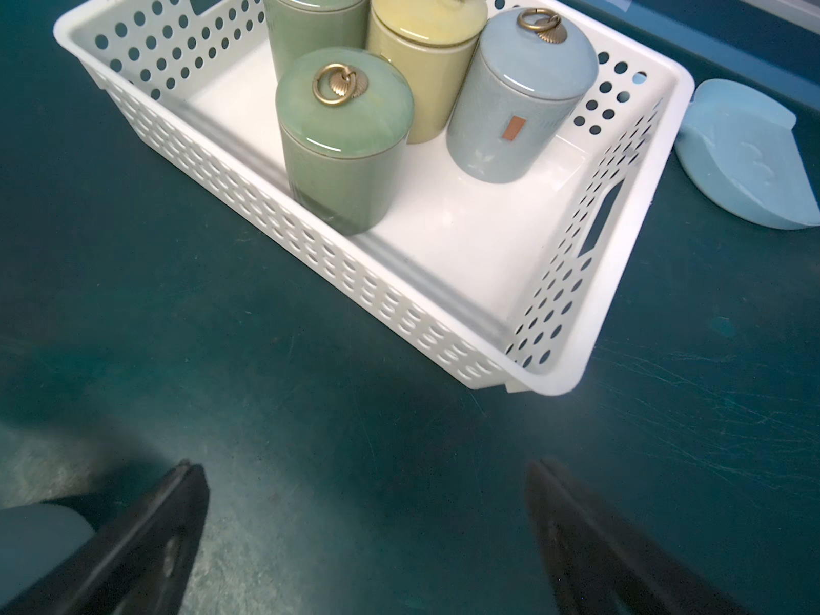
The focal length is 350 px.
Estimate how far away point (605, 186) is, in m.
0.249
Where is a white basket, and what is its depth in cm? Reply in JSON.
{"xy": [484, 270], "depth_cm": 27.3}
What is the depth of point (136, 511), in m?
0.072
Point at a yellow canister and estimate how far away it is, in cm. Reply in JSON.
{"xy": [423, 35], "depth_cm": 22.5}
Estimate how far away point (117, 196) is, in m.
0.262
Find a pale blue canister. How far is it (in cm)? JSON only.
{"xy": [535, 65], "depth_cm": 22.1}
